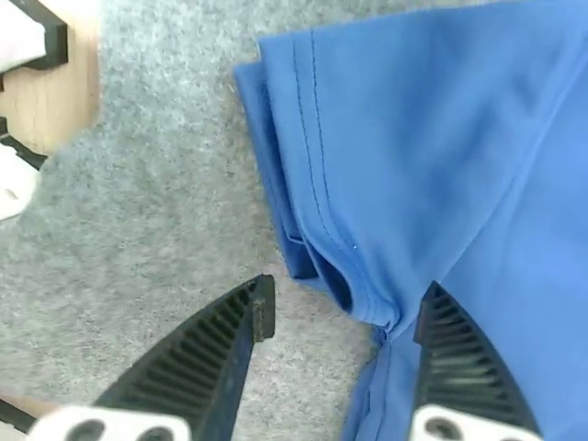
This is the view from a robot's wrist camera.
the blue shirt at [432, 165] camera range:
14.6 cm.
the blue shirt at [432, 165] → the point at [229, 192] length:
7.9 cm.
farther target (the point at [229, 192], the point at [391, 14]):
The point at [229, 192].
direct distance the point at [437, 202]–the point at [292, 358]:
11.0 cm.
